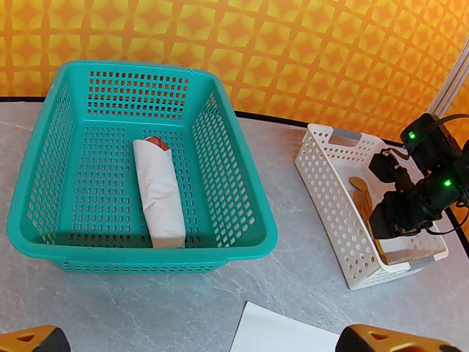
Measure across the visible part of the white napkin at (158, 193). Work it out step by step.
Physical span ≈ 5.1 cm
Opposite edges: (141, 196), (178, 190)
Span in pixels = sqrt((178 - 141)^2 + (196 - 190)^2) = 37 px
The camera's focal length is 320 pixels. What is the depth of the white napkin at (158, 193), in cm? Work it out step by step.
Distance from the camera = focal length * physical span / span in pixels = 320 * 5.1 / 37 = 44.1 cm
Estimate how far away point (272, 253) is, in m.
0.421
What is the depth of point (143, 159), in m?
0.442
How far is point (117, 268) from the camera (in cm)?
32.7
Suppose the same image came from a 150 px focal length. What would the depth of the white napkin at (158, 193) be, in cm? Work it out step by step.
Distance from the camera = focal length * physical span / span in pixels = 150 * 5.1 / 37 = 20.7 cm
